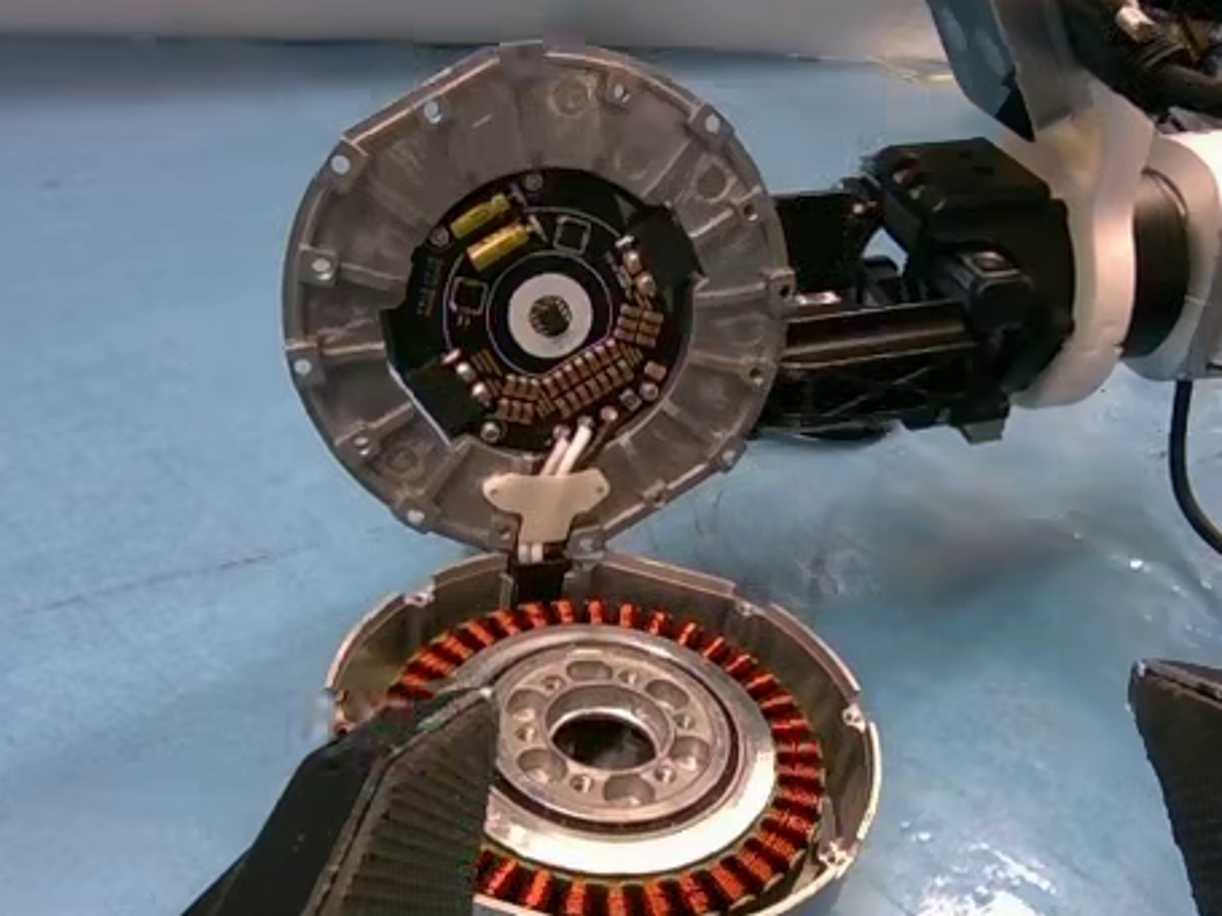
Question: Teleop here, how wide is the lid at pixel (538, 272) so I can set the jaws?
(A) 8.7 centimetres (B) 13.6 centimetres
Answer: A

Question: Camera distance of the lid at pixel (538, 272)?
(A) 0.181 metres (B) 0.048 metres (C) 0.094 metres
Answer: A

